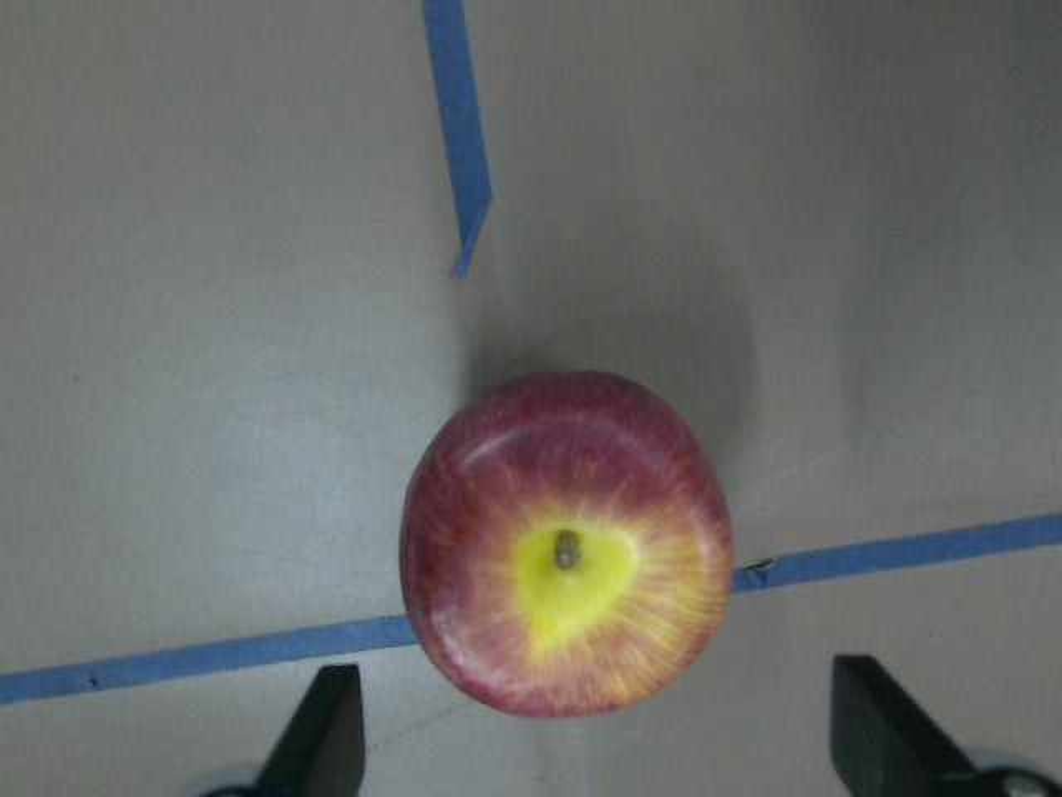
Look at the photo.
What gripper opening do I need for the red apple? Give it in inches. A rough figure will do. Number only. 3
